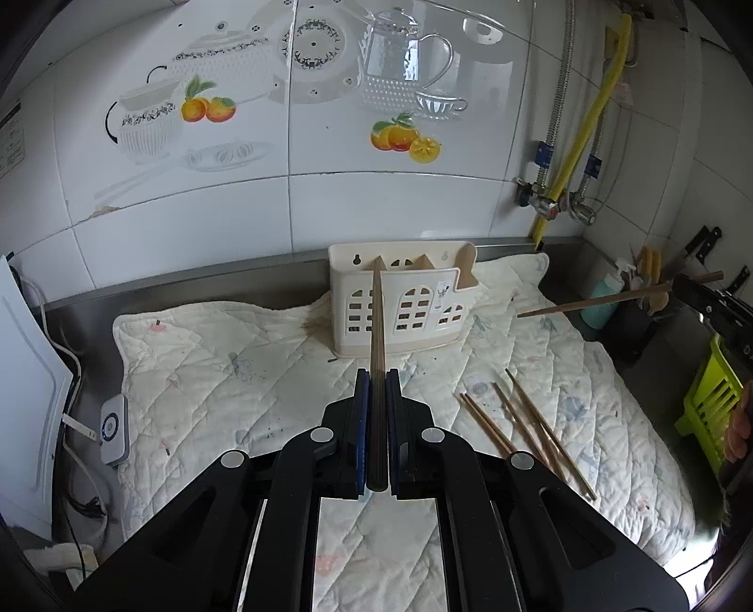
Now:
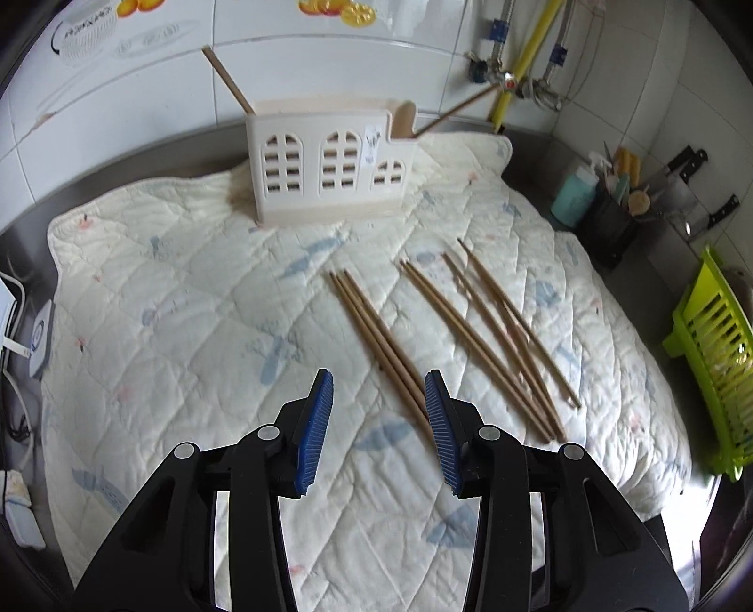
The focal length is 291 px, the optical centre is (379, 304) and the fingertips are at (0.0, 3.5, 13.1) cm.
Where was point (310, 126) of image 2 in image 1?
[392, 283]
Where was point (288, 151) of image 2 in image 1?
[371, 302]
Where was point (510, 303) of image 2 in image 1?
[545, 422]
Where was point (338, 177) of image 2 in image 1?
[410, 321]
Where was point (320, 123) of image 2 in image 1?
[400, 280]
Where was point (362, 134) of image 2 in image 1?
[434, 288]
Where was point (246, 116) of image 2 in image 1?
[333, 268]
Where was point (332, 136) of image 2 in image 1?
[410, 291]
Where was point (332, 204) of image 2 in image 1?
[402, 341]
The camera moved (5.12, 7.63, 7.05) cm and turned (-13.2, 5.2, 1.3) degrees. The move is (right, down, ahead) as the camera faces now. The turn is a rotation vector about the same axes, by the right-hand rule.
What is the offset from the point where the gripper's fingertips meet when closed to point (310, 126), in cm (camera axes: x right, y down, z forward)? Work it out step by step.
Same point in image 1: (392, 283)
Lens distortion: too large to triangulate
Estimated depth ≈ 23.9 cm
Right of the camera ≈ -6.7 cm
Down from the camera ≈ -17.2 cm
From the fingertips = (right, down, depth) - fingertips = (-6.7, -17.2, 23.9) - (0.0, 3.5, 13.1) = (-6.7, -20.7, 10.8) cm
Between the fingers? no
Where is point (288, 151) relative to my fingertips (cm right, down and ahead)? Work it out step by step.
Same point in image 1: (371, 302)
Lens distortion: too large to triangulate
Estimated depth ≈ 25.6 cm
Right of the camera ≈ -9.2 cm
Down from the camera ≈ -15.6 cm
From the fingertips = (right, down, depth) - fingertips = (-9.2, -15.6, 25.6) - (0.0, 3.5, 13.1) = (-9.2, -19.1, 12.5) cm
Between the fingers? no
